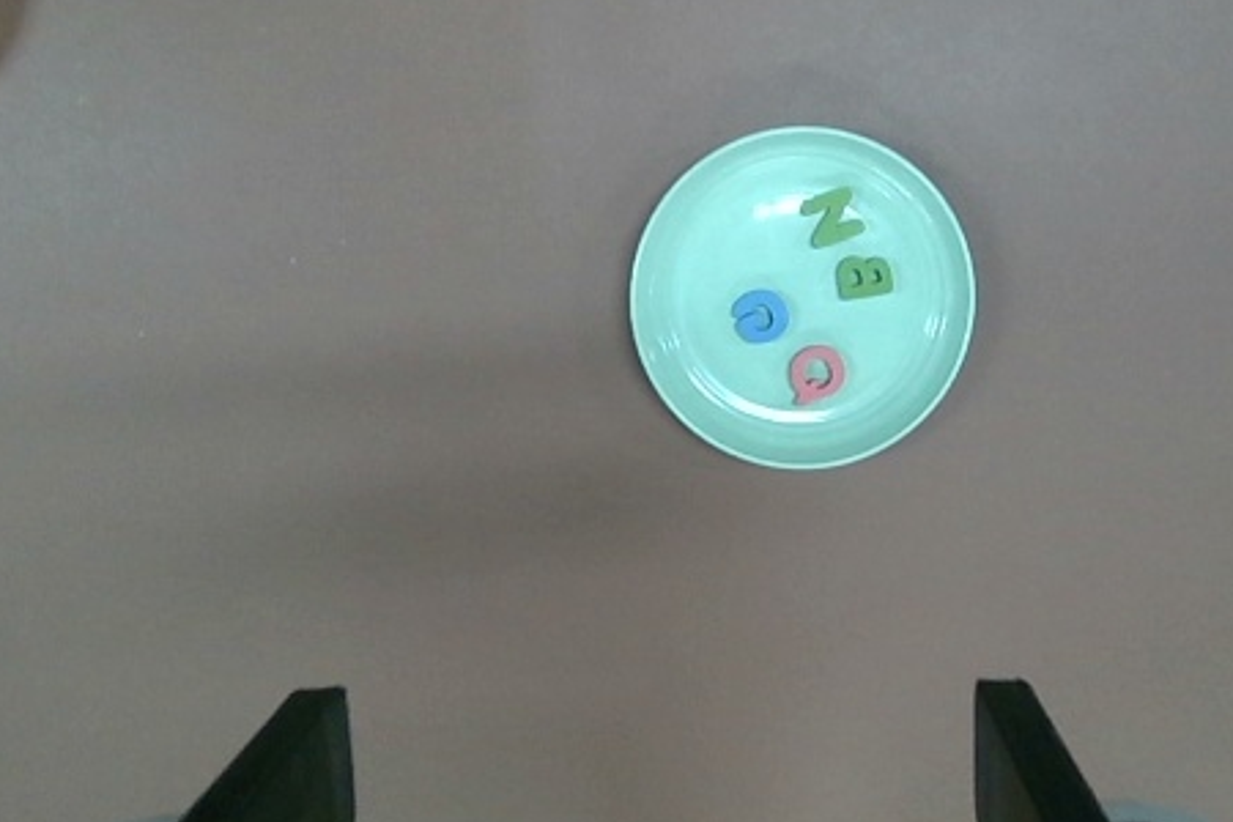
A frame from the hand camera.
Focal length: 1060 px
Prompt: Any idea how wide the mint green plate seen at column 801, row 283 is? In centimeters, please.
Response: 20 centimeters

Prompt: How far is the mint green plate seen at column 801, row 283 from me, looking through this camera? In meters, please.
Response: 0.63 meters

